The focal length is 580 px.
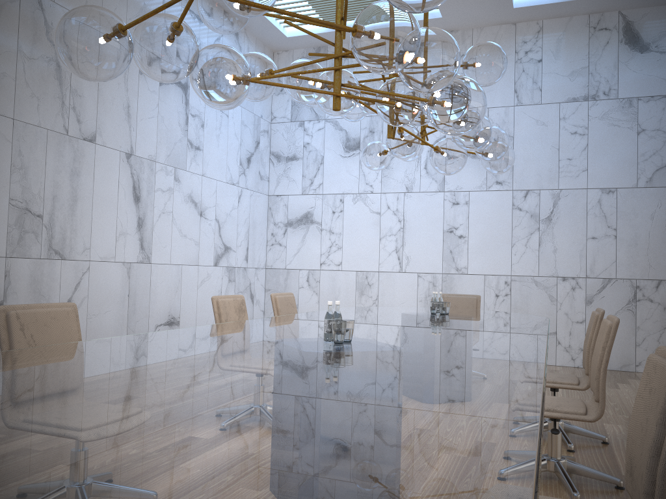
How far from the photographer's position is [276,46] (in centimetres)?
972

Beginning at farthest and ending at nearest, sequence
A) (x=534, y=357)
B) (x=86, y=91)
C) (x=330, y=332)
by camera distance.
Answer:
1. (x=86, y=91)
2. (x=330, y=332)
3. (x=534, y=357)

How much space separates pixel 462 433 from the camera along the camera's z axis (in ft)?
4.39

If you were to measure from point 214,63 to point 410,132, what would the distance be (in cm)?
191

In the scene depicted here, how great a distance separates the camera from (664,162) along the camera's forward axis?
7.76 m

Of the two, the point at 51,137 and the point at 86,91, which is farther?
the point at 86,91

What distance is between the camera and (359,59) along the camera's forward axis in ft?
7.58

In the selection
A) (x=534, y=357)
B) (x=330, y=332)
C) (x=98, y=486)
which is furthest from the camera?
(x=330, y=332)

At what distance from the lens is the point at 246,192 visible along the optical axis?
9174mm

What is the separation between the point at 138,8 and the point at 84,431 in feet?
21.6

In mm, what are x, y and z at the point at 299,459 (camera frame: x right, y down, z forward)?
(-64, 405, 1111)

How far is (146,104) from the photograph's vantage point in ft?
22.6

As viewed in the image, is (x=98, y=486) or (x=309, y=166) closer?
(x=98, y=486)

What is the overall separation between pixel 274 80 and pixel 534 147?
6003mm

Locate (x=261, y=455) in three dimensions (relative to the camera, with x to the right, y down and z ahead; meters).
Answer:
(-0.14, 0.40, 1.13)

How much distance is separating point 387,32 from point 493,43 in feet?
5.64

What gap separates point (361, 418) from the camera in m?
1.44

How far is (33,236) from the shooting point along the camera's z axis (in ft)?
17.8

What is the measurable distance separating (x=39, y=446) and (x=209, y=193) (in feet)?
23.7

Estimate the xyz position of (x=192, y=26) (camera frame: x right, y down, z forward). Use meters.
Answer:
(-1.88, -2.99, 7.75)

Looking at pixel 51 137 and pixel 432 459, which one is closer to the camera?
pixel 432 459

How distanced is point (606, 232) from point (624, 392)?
2.55 meters

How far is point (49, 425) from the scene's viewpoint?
1.29 meters
